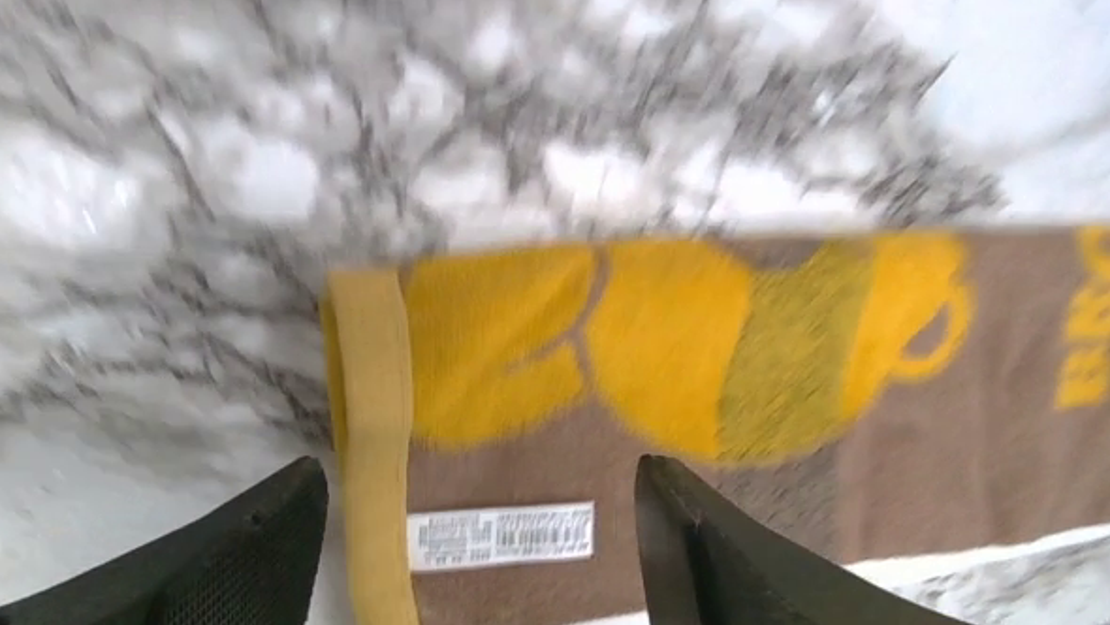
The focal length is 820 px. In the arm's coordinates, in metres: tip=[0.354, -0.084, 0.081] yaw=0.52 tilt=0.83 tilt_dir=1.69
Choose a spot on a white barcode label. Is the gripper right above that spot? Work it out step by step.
White barcode label: at (475, 539)
Spot straight below the gripper: (404, 425)
Error right in the image ≈ 0.022 m
Error up in the image ≈ -0.036 m
Image right, in the arm's axes = (cos(yaw), sin(yaw)) = (cos(0.52), sin(0.52)) = (0.868, 0.497)
Image up, in the arm's axes = (-sin(yaw), cos(yaw)) = (-0.497, 0.868)
Move = error right · image right + error up · image up = 0.022 · (0.868, 0.497) + (-0.036) · (-0.497, 0.868) = (0.037, -0.020) m
Goal = tip + move = (0.354, -0.084) + (0.037, -0.020) = (0.391, -0.104) m
Length of the move = √(0.037² + (-0.020)²) = 0.042 m
Lined up (within 0.02 m)? 0.042 ≥ 0.02, so no
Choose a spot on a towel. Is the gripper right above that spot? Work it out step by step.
Towel: at (941, 390)
Spot straight below the gripper: (404, 425)
Error right in the image ≈ 0.196 m
Error up in the image ≈ -0.006 m (measured parallel to the ground, though from here the point appears above the landing spot)
Image right, in the arm's axes = (cos(yaw), sin(yaw)) = (cos(0.52), sin(0.52)) = (0.868, 0.497)
Image up, in the arm's axes = (-sin(yaw), cos(yaw)) = (-0.497, 0.868)
Move = error right · image right + error up · image up = 0.196 · (0.868, 0.497) + (-0.006) · (-0.497, 0.868) = (0.173, 0.092) m
Goal = tip + move = (0.354, -0.084) + (0.173, 0.092) = (0.527, 0.008) m
Length of the move = √(0.173² + 0.092²) = 0.196 m
Lined up (within 0.02 m)? 0.196 ≥ 0.02, so no
